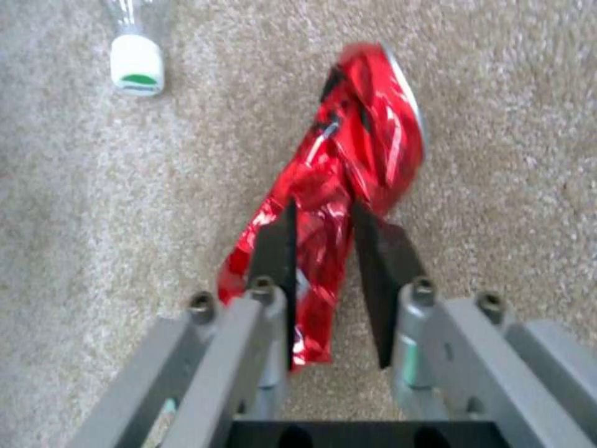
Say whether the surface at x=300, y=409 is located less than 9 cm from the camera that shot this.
No.
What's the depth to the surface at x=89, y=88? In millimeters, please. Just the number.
242
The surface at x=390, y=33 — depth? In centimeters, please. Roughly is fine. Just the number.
17
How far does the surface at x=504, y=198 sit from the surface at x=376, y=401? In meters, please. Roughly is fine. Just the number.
0.10
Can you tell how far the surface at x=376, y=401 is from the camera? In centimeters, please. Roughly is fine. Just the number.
16
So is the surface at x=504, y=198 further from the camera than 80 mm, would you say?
Yes.
